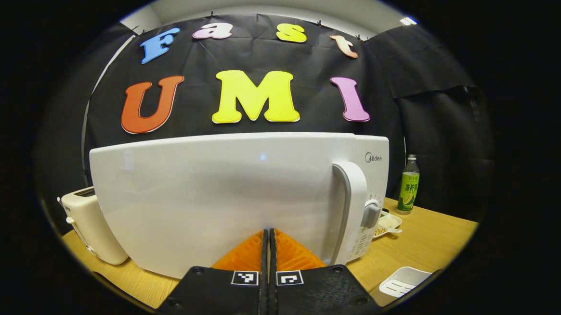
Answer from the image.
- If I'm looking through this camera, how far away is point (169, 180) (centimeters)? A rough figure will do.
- About 11 centimeters
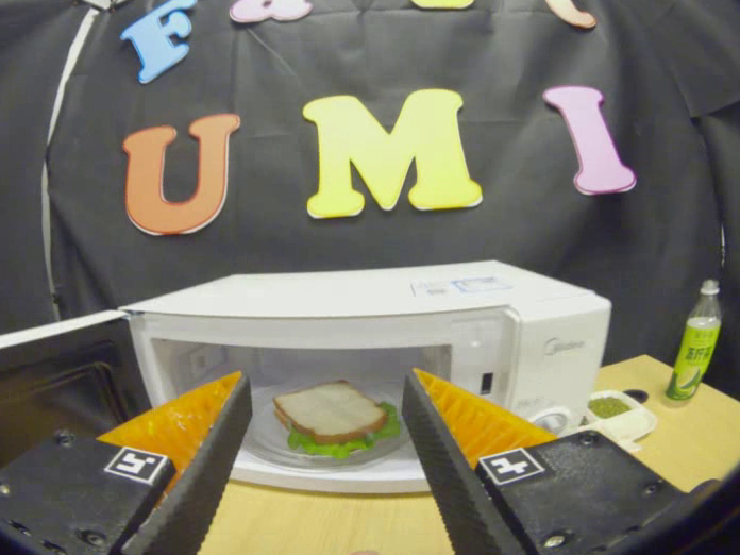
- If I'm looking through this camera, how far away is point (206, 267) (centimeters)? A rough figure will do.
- About 64 centimeters
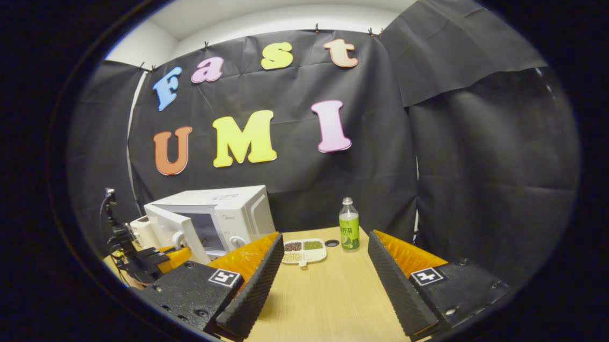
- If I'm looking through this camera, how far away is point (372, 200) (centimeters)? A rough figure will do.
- About 79 centimeters
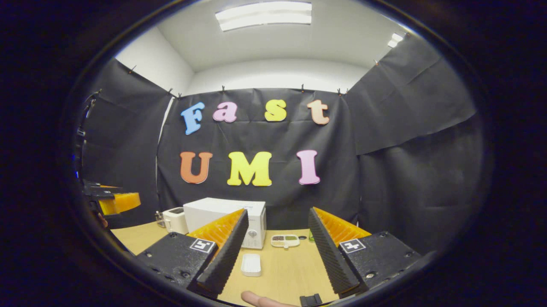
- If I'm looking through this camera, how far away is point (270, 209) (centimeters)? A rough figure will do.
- About 95 centimeters
